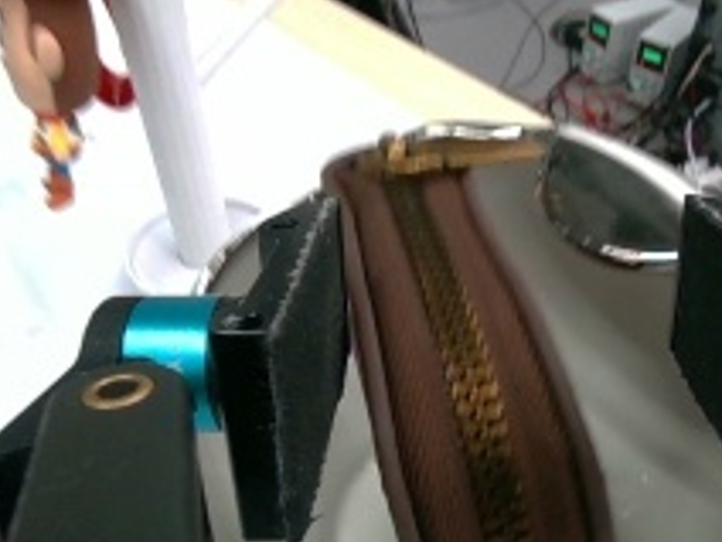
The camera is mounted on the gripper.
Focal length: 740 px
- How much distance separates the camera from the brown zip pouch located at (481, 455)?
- Roughly 102 millimeters
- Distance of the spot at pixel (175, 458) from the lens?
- Roughly 64 millimeters
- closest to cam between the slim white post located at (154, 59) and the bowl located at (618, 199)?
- The bowl
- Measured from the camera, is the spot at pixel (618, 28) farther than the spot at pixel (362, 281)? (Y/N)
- Y
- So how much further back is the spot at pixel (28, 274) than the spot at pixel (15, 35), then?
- Roughly 111 millimeters
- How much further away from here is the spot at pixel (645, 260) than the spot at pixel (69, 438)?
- Roughly 57 millimeters
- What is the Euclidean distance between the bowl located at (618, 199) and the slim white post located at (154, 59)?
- Roughly 145 millimeters
